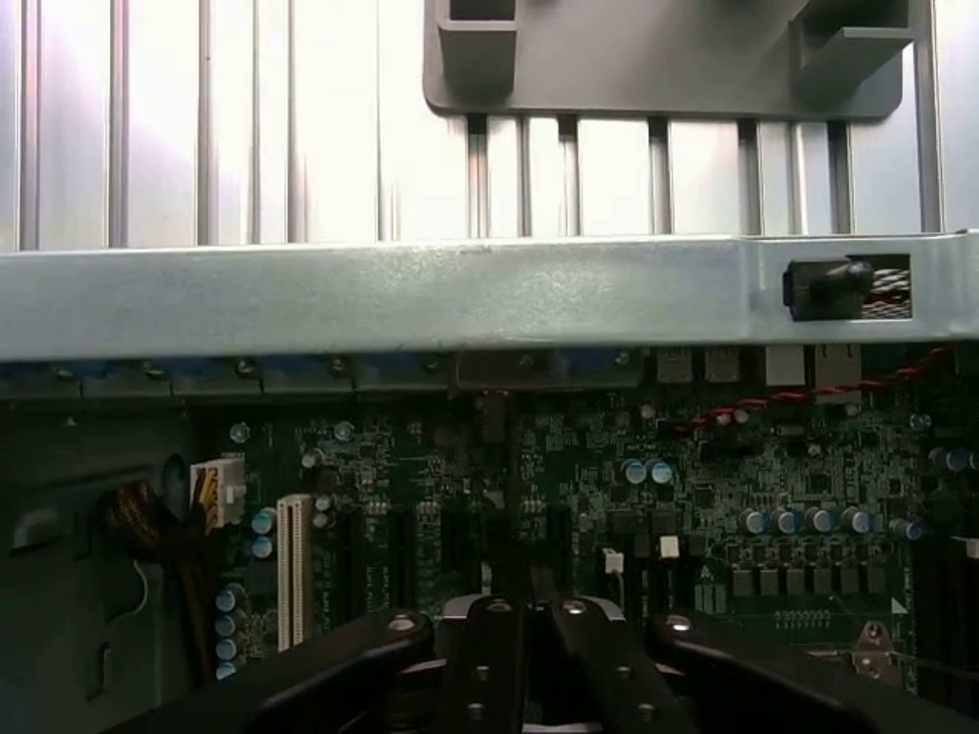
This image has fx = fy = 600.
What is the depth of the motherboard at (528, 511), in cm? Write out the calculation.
True span ≈ 27.2 cm
Opposite edges: (242, 518), (929, 502)
Span in the image = √((929 - 242)² + (518 - 502)²) = 687 px
Distance from the camera = focal length · true span / span in the image = 600 · 27.2 / 687 = 23.8 cm
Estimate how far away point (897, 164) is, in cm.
26.1
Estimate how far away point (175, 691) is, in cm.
21.8
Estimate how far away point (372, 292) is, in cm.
9.0
